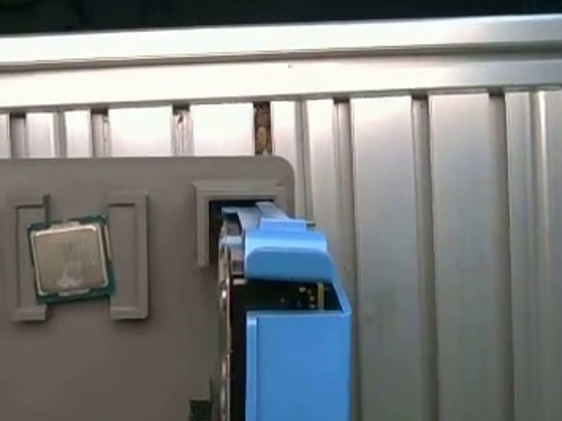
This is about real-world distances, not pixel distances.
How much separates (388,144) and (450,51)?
2.22 inches

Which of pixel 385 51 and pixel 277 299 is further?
pixel 385 51

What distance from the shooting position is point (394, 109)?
0.318m

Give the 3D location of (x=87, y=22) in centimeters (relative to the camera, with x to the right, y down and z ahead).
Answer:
(-34.8, -33.8, 109.3)

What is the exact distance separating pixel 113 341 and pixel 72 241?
54 mm

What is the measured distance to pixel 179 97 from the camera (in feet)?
0.999

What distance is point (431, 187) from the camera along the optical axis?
323 millimetres

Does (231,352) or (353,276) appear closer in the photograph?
(231,352)

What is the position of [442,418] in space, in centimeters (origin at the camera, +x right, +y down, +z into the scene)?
(8.2, 10.7, 33.1)

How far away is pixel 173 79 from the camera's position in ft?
0.997

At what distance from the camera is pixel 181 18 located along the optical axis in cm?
111.2

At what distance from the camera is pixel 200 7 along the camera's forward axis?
1114mm

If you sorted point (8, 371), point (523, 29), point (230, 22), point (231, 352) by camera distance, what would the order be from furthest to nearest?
1. point (230, 22)
2. point (523, 29)
3. point (8, 371)
4. point (231, 352)

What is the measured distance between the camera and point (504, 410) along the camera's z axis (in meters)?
0.335

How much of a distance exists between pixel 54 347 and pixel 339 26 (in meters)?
0.210

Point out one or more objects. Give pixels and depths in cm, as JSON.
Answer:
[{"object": "grey holder", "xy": [160, 383], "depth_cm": 30.4}, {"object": "disk", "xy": [298, 353], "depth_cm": 11.1}]

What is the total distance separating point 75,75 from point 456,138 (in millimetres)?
193

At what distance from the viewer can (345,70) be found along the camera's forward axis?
0.313 meters
